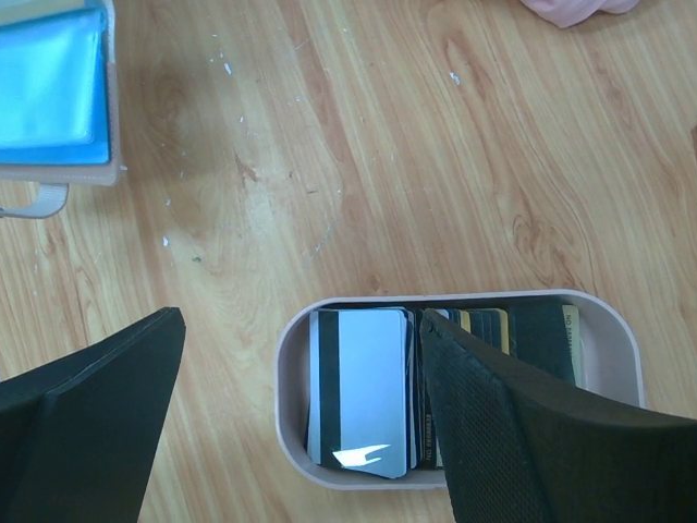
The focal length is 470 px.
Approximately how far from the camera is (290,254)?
0.302 metres

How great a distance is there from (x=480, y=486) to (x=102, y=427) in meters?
0.077

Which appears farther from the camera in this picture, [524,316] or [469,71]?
[469,71]

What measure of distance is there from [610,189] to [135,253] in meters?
0.307

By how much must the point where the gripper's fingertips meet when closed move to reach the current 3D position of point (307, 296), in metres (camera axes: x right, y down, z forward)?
(-0.010, 0.004, 0.151)

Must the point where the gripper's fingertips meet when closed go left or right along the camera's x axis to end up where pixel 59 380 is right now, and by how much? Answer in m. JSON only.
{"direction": "left", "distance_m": 0.037}

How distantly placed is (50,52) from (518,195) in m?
0.270

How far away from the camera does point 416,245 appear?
0.985 ft

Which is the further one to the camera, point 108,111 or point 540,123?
point 540,123

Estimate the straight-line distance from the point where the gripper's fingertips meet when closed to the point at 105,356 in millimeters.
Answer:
63

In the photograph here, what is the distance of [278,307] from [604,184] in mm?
218

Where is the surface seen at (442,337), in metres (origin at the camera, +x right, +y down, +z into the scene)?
(0.024, 0.019, 0.123)

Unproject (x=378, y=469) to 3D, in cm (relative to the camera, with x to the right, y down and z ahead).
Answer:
(1.5, 11.0, 24.9)

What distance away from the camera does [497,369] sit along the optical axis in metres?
0.095

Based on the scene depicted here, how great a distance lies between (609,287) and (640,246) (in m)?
0.032

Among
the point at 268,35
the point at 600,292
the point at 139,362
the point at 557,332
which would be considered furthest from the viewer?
the point at 268,35

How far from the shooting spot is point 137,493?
111mm

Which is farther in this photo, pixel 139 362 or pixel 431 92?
pixel 431 92

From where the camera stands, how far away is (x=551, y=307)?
26.7 centimetres

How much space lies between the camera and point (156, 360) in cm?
12.3

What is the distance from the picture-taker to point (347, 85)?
1.021 ft

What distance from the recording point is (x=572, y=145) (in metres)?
0.304

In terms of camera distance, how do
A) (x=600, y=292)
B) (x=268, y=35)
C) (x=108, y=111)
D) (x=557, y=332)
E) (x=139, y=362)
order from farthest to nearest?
1. (x=268, y=35)
2. (x=600, y=292)
3. (x=557, y=332)
4. (x=108, y=111)
5. (x=139, y=362)

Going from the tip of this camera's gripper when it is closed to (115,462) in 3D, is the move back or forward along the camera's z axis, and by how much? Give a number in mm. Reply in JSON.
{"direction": "back", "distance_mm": 50}

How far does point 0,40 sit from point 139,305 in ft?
0.543

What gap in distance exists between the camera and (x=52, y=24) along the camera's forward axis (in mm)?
212

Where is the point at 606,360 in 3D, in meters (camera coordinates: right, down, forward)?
(0.144, 0.055, 0.273)
